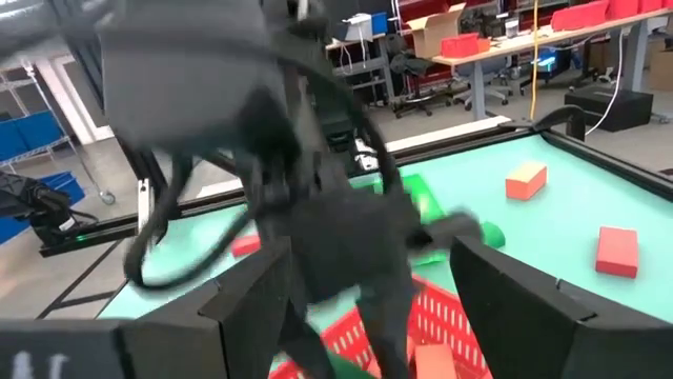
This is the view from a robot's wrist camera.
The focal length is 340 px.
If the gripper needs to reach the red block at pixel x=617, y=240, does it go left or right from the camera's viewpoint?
Right
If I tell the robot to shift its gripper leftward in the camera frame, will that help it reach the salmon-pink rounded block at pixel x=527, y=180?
No
